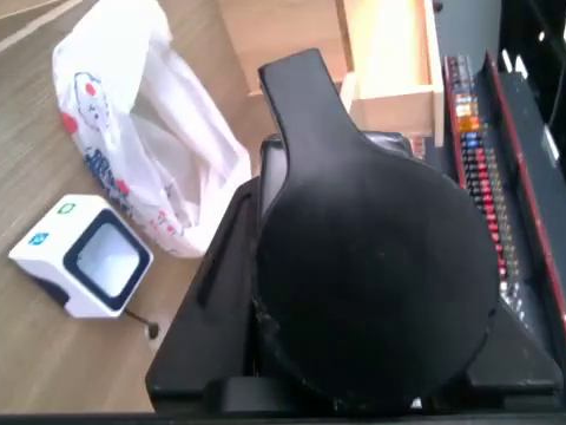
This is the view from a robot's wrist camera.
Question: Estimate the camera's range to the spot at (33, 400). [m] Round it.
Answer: 0.40 m

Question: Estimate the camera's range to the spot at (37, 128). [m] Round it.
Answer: 0.41 m

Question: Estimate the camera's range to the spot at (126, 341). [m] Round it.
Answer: 0.52 m

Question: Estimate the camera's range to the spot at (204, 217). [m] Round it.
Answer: 0.64 m

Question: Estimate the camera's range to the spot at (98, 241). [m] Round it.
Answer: 0.41 m

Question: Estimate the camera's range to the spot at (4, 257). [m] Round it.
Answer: 0.37 m

